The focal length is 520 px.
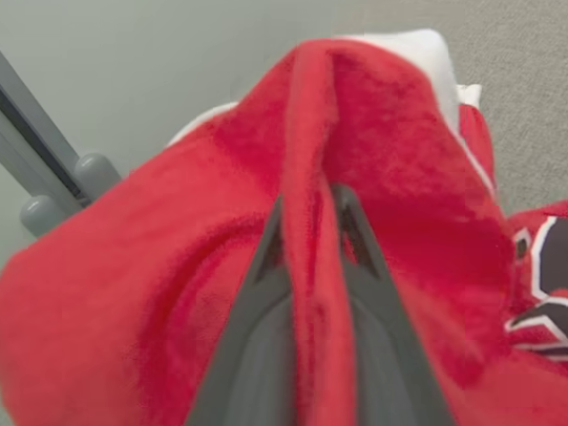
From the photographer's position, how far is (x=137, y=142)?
1.988ft

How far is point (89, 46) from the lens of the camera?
1.708 ft

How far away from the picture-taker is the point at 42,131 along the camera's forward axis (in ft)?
1.73

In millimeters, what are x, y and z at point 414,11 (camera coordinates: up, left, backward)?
(151, -97, -369)

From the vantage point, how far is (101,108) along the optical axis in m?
0.56

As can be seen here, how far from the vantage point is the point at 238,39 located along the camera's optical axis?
0.64 meters

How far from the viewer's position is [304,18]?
2.291ft

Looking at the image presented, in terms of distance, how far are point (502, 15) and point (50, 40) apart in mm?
404

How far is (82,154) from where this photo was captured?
568mm

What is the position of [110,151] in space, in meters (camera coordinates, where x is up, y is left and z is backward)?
(0.069, 0.191, -0.588)

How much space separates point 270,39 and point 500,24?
401mm

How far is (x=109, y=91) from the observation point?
55.6 cm

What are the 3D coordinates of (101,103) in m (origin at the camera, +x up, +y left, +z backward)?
(0.117, 0.193, -0.556)

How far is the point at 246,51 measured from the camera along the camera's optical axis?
65.8 centimetres
